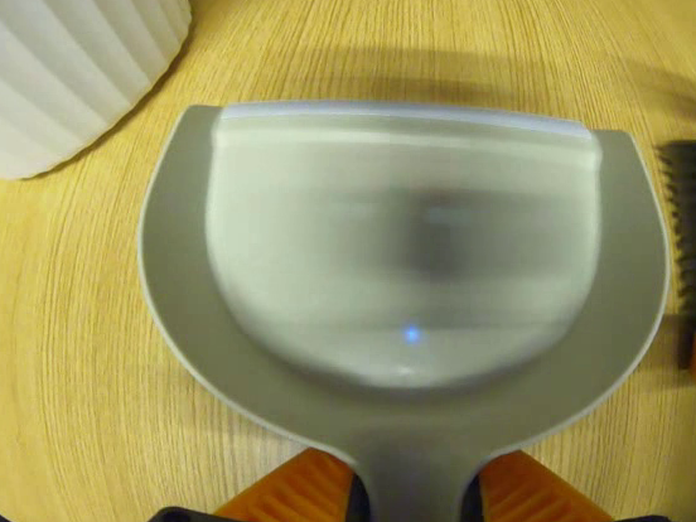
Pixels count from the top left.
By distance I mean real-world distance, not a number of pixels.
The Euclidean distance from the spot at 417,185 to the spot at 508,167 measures 0.04 meters.
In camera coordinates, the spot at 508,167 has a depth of 0.16 meters.
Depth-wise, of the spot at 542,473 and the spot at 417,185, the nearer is the spot at 542,473.
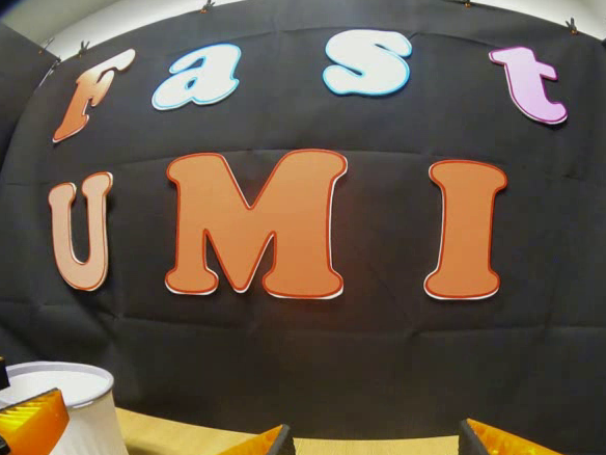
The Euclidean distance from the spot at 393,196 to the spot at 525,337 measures 0.38 meters.
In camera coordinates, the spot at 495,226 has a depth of 0.53 meters.
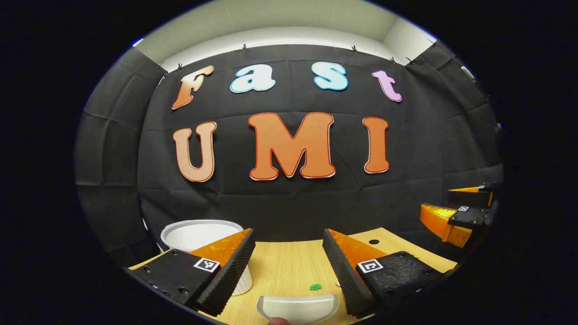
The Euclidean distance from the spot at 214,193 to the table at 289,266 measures 0.42 meters.
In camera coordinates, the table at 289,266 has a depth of 0.36 meters.
